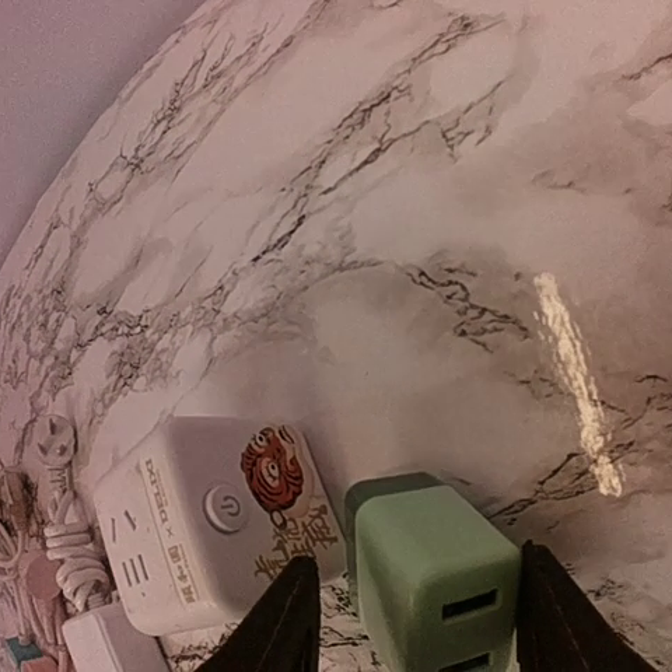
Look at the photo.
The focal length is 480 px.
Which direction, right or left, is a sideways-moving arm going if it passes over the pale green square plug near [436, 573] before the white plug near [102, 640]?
left
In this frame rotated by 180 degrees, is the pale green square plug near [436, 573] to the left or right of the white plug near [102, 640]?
left
